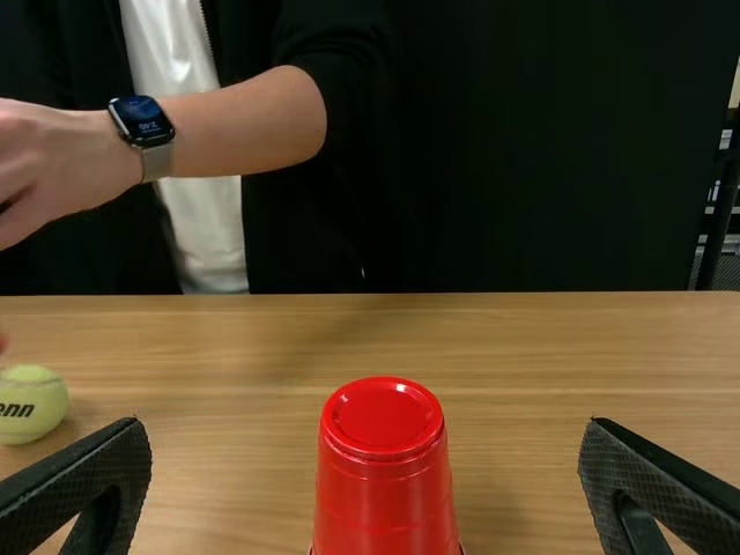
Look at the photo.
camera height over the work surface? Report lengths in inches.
10.3 inches.

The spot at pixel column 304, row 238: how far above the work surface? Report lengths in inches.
3.1 inches.

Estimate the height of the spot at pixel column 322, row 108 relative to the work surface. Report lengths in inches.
10.0 inches.

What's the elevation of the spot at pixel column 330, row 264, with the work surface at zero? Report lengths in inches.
1.4 inches.

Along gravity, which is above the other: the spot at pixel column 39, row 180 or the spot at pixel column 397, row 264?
The spot at pixel column 39, row 180.

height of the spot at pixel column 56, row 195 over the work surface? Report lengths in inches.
8.3 inches.

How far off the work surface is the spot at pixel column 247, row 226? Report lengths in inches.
3.9 inches.

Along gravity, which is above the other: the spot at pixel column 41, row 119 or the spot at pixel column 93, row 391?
The spot at pixel column 41, row 119.

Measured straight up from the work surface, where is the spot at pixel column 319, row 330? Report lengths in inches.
0.0 inches.

